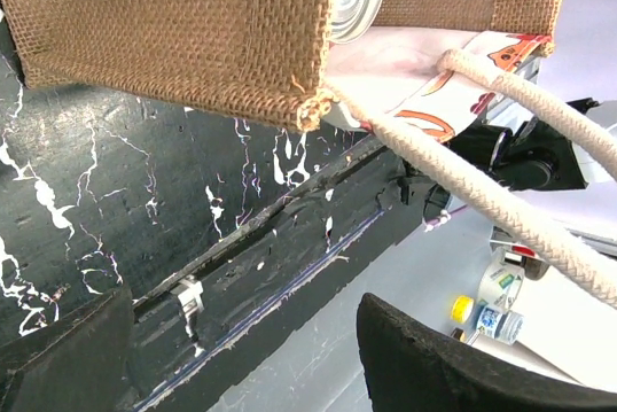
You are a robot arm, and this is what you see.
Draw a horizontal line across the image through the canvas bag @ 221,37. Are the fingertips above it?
No.
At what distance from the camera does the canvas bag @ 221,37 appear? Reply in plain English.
That's 12cm.
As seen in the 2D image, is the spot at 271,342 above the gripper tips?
No.
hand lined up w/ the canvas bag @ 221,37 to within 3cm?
No.
